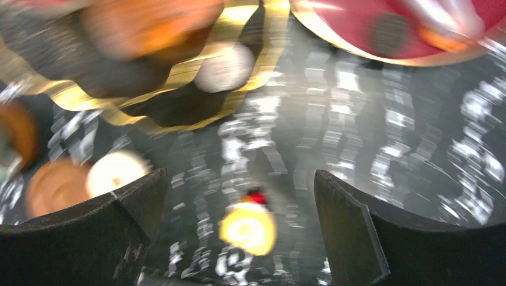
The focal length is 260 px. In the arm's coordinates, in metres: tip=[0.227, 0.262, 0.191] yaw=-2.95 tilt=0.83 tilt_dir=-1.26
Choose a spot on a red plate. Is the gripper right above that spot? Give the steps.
Red plate: at (348, 16)
Where the gripper would land: (263, 151)
Error right in the picture: about 0.101 m
Error up in the picture: about 0.159 m
Picture right, in the arm's axes = (cos(yaw), sin(yaw)) = (cos(-2.95), sin(-2.95)) = (-0.982, -0.190)
Picture up, in the arm's axes = (-sin(yaw), cos(yaw)) = (0.190, -0.982)
Move = error right * picture right + error up * picture up = 0.101 * (-0.982, -0.190) + 0.159 * (0.190, -0.982) = (-0.069, -0.175) m
Goal = tip + move = (0.227, 0.262) + (-0.069, -0.175) = (0.158, 0.087) m
Length of the move = sqrt((-0.069)^2 + (-0.175)^2) = 0.188 m
Lined up (within 0.02 m)? 0.188 >= 0.02, so no
